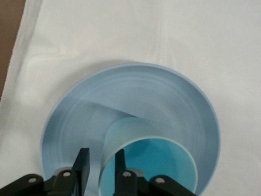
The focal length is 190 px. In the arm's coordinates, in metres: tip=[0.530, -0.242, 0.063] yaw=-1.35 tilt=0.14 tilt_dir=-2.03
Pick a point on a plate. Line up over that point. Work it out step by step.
Plate: pixel (152, 92)
Where the gripper would land: (101, 167)
Offset right in the picture ≈ 0.062 m
Offset up in the picture ≈ 0.053 m
Picture right, in the arm's axes = (cos(yaw), sin(yaw)) = (cos(-1.35), sin(-1.35)) = (0.219, -0.976)
Picture up, in the arm's axes = (-sin(yaw), cos(yaw)) = (0.976, 0.219)
Move = offset right * picture right + offset up * picture up = 0.062 * (0.219, -0.976) + 0.053 * (0.976, 0.219) = (0.065, -0.049) m
Target = tip + move = (0.530, -0.242) + (0.065, -0.049) = (0.595, -0.291) m
Length of the move = sqrt(0.065^2 + (-0.049)^2) = 0.081 m
Lined up before the move (within 0.02 m)? 0.081 >= 0.02, so no
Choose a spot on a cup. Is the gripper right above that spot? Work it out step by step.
Cup: pixel (161, 164)
Where the gripper would land: (101, 167)
Offset right in the picture ≈ 0.061 m
Offset up in the picture ≈ -0.015 m
Picture right, in the arm's axes = (cos(yaw), sin(yaw)) = (cos(-1.35), sin(-1.35)) = (0.219, -0.976)
Picture up, in the arm's axes = (-sin(yaw), cos(yaw)) = (0.976, 0.219)
Move = offset right * picture right + offset up * picture up = 0.061 * (0.219, -0.976) + (-0.015) * (0.976, 0.219) = (-0.001, -0.063) m
Target = tip + move = (0.530, -0.242) + (-0.001, -0.063) = (0.529, -0.305) m
Length of the move = sqrt((-0.001)^2 + (-0.063)^2) = 0.063 m
Lined up (within 0.02 m)? 0.063 >= 0.02, so no
